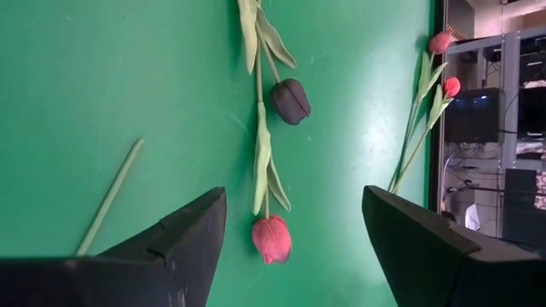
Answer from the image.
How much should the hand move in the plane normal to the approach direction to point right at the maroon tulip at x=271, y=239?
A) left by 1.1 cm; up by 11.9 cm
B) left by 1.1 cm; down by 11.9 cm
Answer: B) left by 1.1 cm; down by 11.9 cm
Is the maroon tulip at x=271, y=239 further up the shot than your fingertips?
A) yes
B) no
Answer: B) no
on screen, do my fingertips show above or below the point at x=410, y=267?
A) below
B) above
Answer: B) above
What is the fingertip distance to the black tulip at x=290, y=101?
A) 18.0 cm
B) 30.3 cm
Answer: A) 18.0 cm
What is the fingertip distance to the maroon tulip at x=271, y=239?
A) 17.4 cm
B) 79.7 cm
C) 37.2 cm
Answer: A) 17.4 cm
